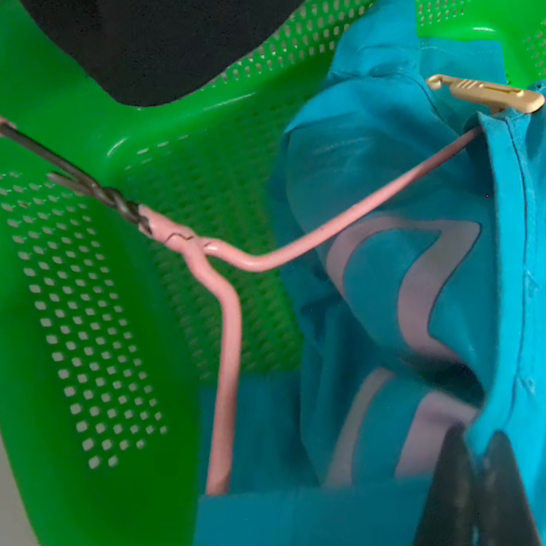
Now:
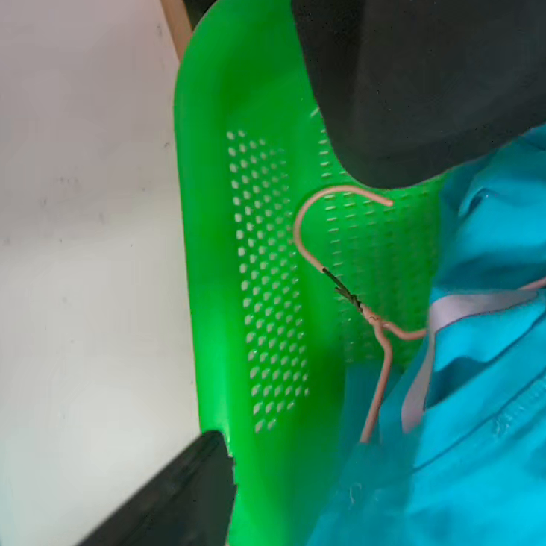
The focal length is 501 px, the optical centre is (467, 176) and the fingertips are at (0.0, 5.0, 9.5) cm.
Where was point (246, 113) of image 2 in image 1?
[14, 152]
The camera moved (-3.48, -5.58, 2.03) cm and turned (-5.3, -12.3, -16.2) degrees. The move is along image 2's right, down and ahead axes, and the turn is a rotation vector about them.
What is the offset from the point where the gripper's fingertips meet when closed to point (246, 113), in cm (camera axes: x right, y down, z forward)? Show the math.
In image 1: (14, 152)
Lens distortion: small
With the camera's turn undone = (14, 152) rotated by (5.3, 12.3, 16.2) degrees = (199, 16)
Shift in y = 16 − 113 = -97 px
Pixels from centre = 16 − 176 = -160 px
Depth = (focal length × move down − pixels from centre × move ahead) / shift = (501 × (-5.58) − (-160) × 2.03) / (-97) = (-2795.58 − (-324.8)) / (-97) = -2470.78 / (-97) = 25.5 cm
Right of the camera ≈ -11.3 cm
Down from the camera ≈ -3.0 cm
Offset = (right, down, depth) − fingertips = (-11.3, -3.0, 25.5) − (0.0, 5.0, 9.5) = (-11.3, -8.0, 16.0) cm
Between the fingers? no
